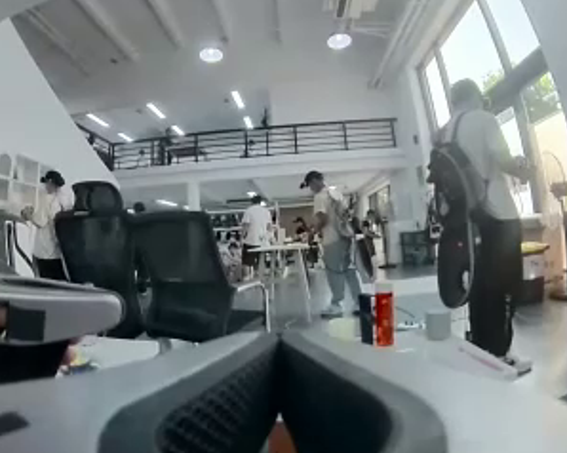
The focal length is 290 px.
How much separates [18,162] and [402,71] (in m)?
7.510

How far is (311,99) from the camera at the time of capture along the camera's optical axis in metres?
6.924

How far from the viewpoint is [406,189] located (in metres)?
6.687

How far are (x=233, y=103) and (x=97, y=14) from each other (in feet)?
12.880

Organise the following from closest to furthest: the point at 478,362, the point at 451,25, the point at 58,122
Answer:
1. the point at 478,362
2. the point at 58,122
3. the point at 451,25

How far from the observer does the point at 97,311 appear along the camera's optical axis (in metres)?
0.164

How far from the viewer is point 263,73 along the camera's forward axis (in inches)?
265.42

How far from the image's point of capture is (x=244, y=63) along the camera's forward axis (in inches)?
260.49

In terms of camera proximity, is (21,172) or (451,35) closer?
(21,172)

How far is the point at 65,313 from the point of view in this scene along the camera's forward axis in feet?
0.499

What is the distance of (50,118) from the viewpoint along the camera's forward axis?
3137mm

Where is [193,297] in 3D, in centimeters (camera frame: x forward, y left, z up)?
(130.1, 41.8, -33.8)

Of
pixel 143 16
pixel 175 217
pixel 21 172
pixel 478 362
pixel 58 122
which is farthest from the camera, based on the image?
pixel 143 16

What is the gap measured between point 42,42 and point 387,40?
8489 millimetres

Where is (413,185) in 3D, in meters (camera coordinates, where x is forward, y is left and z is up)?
(6.218, -3.004, 0.895)

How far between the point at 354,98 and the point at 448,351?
7.247 metres

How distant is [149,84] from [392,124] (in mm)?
6406

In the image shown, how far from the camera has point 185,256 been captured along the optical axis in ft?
4.045

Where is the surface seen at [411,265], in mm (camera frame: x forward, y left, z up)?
(5836, -2717, -868)

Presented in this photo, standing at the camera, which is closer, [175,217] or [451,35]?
[175,217]

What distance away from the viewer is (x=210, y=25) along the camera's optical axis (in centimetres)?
588.7

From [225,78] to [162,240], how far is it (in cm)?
670.3

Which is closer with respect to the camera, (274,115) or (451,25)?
(451,25)
